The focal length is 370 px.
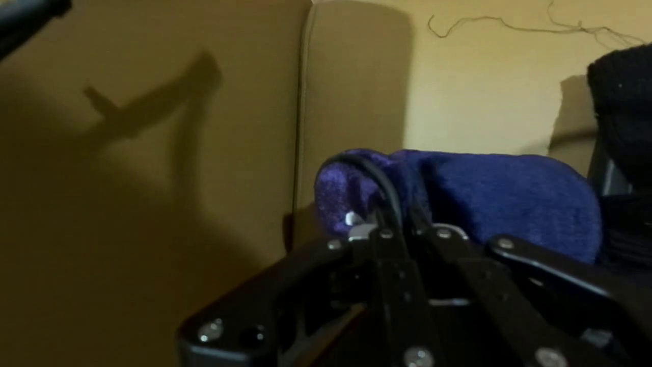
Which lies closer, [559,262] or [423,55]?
[559,262]

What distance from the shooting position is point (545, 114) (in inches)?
9.92

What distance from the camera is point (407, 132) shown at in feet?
0.945

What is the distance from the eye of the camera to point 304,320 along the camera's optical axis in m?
0.116

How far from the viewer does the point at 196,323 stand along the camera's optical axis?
3.46 inches

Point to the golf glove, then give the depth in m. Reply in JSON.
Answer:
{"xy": [509, 198], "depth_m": 0.164}

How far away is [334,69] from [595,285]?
244 mm

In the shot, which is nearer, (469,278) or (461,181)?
(469,278)

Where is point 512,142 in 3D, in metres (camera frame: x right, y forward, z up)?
(0.127, 0.259, 0.029)

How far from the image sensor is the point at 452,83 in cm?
27.1

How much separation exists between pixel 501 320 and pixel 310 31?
285 mm

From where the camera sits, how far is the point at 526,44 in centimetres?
25.7

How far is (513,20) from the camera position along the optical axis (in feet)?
0.857

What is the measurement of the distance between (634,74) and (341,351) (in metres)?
0.225

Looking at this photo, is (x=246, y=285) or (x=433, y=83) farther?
(x=433, y=83)

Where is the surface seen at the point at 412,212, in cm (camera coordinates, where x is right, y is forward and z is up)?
(3.4, 15.1, -1.1)

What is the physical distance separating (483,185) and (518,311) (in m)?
0.090

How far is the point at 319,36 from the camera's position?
309mm
